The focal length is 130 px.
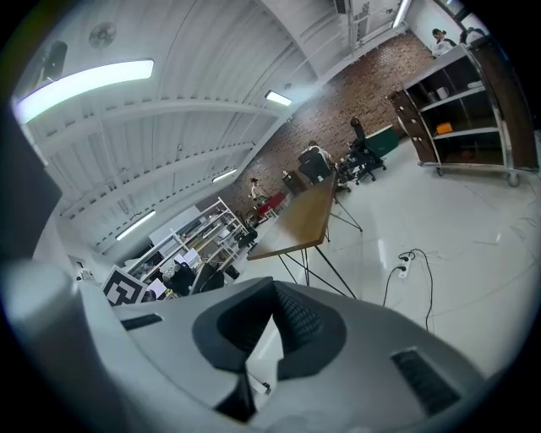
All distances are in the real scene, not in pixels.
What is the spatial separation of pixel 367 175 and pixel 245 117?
2980 mm

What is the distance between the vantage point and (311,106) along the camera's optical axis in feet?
8.858

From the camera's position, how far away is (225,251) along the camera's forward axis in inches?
139.60

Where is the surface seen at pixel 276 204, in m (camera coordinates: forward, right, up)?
(3.691, 0.126, 0.306)

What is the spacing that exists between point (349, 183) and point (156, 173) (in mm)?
3901

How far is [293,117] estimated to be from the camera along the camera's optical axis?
308.3 cm

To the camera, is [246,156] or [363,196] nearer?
[363,196]

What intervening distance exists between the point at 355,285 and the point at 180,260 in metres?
3.196

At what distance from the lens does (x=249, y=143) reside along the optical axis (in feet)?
13.103

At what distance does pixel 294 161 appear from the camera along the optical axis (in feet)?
12.590

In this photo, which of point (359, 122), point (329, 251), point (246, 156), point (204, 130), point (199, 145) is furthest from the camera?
point (246, 156)

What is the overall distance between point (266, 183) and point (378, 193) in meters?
3.878

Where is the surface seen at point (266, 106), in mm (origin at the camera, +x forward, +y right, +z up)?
(2638, -147, 2731)

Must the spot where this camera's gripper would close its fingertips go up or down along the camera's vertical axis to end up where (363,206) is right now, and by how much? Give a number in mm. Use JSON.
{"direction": "up", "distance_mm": 159}

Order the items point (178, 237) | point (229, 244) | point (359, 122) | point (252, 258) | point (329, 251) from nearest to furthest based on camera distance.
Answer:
point (252, 258)
point (329, 251)
point (359, 122)
point (178, 237)
point (229, 244)

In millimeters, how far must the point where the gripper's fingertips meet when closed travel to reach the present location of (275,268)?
1855

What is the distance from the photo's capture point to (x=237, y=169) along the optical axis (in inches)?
196.91

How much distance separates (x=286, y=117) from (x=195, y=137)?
8.390 ft

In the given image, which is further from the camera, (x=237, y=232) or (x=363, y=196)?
(x=237, y=232)

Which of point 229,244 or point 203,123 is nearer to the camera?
point 203,123

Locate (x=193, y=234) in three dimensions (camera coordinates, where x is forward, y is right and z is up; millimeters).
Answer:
(3183, -2170, -552)

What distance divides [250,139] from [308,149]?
267.0 cm

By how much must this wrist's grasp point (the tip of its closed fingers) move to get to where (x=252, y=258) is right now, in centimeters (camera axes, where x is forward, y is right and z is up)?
(66.4, -12.0, -22.1)

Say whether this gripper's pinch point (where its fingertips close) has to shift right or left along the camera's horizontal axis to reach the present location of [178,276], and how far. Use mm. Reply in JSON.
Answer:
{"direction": "left", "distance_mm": 1371}

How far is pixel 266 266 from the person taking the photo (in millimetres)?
2011

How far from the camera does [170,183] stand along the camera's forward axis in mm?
2668

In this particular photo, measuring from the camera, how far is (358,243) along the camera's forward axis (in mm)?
1077
